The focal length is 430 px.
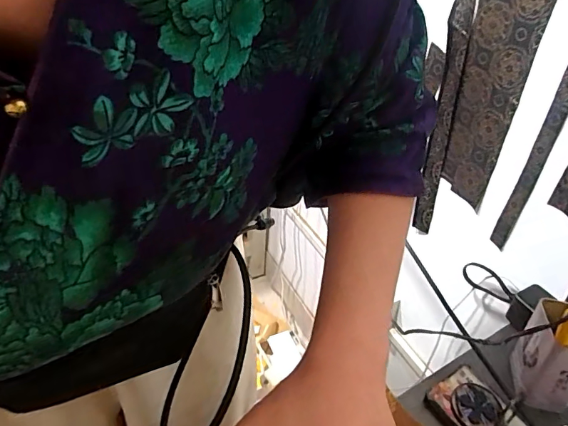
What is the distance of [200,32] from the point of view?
191 mm

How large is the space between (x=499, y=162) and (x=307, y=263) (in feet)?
2.511

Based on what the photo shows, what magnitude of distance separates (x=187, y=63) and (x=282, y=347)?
1.334 metres

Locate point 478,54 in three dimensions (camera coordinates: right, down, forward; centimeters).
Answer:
(29.6, -24.1, 60.8)

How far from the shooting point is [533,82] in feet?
1.782

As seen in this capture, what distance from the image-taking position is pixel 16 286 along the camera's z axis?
0.232 meters

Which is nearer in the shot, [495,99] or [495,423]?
[495,423]

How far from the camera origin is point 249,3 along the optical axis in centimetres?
21.0

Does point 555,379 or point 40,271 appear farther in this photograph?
point 555,379

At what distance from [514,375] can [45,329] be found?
1.739 ft

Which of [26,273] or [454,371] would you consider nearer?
[26,273]

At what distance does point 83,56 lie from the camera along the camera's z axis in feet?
0.602

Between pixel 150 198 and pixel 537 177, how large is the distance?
1.796ft

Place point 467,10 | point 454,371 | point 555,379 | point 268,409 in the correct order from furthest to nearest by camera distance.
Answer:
point 467,10
point 454,371
point 555,379
point 268,409

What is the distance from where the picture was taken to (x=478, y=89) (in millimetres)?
620

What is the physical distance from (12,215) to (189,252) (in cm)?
9.2

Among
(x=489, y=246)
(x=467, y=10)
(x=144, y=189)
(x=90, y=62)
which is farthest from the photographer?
(x=489, y=246)

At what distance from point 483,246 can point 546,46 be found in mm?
314

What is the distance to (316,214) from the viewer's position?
3.946ft

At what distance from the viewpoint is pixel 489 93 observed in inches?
23.95

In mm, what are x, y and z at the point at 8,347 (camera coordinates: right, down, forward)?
(-142, 70, 245)

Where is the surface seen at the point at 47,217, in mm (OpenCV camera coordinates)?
(-113, 1, 220)

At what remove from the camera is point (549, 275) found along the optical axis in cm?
58.4
